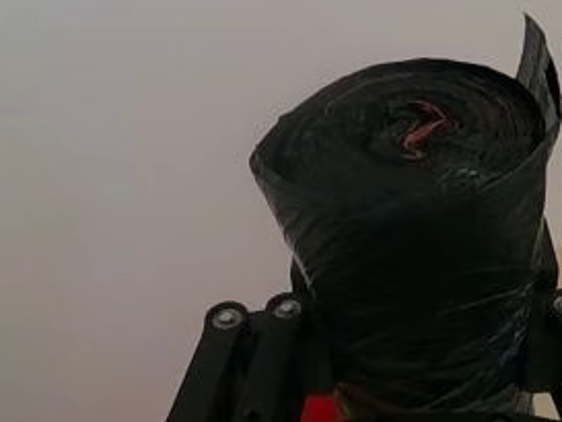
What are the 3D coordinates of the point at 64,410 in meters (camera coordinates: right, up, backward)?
(-0.097, -0.091, -0.395)

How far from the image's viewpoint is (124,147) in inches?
14.79

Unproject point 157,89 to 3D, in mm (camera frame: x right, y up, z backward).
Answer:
(-55, 55, -376)

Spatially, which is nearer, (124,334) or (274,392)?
(274,392)

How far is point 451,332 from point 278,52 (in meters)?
0.278

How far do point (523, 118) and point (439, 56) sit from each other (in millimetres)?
329

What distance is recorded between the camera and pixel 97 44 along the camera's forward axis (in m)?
0.355

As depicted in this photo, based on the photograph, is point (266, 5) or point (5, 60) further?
point (266, 5)

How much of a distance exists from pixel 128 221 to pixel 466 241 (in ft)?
0.888

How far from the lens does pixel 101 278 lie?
38.8 cm

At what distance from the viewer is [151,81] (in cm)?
37.3

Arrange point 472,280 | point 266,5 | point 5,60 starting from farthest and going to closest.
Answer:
point 266,5
point 5,60
point 472,280

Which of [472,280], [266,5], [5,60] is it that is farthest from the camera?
[266,5]

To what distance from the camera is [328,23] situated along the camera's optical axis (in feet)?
1.352

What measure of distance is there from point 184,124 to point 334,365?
0.244m

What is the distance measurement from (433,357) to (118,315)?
0.887 feet

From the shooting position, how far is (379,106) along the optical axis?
149 millimetres

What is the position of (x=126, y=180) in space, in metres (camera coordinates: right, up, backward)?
(-0.069, 0.015, -0.381)

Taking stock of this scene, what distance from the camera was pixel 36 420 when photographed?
0.388 meters

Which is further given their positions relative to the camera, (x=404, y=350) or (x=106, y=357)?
(x=106, y=357)

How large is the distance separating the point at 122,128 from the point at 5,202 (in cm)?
5.7

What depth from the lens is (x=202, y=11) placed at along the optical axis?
37.5cm

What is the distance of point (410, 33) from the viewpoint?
0.442 m
